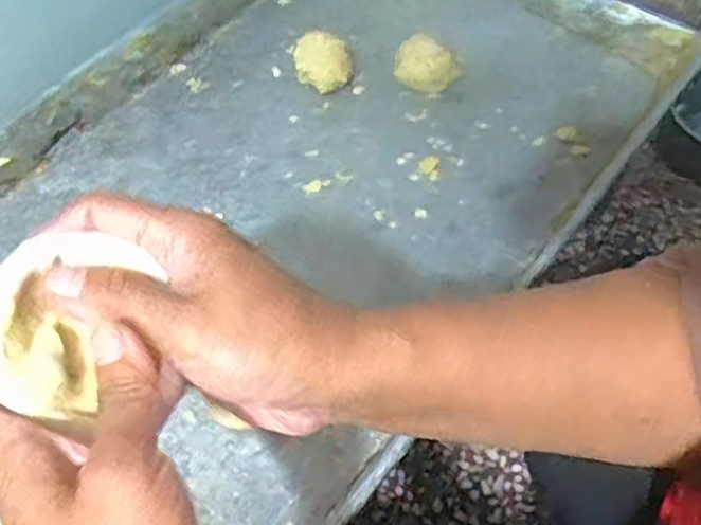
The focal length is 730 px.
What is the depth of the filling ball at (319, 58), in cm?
62.7
